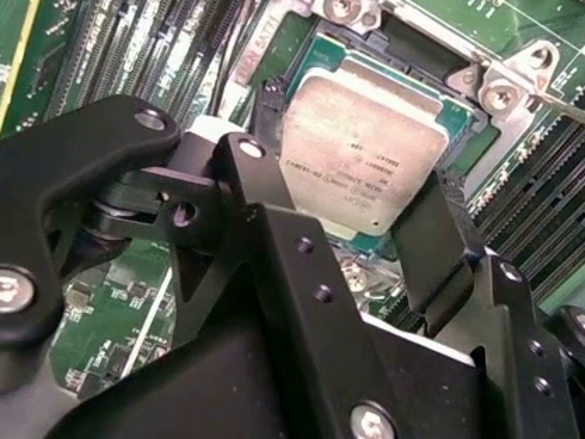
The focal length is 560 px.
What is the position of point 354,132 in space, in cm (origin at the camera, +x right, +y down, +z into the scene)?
(1.6, -2.2, 14.0)

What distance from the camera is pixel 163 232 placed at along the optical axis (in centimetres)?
10.9

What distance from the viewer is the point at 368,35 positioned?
132 mm

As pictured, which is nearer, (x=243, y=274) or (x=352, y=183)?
(x=243, y=274)

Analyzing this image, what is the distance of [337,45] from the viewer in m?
0.130

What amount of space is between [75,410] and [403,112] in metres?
0.101

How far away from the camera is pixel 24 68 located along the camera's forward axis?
11.2cm

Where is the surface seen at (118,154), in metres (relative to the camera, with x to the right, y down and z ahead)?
(-0.030, -0.011, 0.095)

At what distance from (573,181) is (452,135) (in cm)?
4.0

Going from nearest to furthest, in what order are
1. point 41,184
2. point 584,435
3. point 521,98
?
1. point 41,184
2. point 584,435
3. point 521,98

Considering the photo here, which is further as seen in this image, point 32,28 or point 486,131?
point 486,131

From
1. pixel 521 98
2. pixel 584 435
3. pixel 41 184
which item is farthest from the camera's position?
pixel 521 98

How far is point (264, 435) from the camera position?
0.066m

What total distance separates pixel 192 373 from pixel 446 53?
0.333 feet

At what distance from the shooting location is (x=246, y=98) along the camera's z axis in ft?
0.472

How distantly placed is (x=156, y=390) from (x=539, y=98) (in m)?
0.120

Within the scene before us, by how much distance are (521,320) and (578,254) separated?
0.265ft

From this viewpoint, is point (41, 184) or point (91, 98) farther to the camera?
point (91, 98)

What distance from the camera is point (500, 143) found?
0.149 metres

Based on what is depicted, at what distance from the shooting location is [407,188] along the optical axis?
149mm

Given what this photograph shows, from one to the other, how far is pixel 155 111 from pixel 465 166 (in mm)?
87

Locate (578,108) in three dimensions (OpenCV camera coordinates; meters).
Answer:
(0.074, -0.029, 0.138)

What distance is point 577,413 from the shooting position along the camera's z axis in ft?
0.342
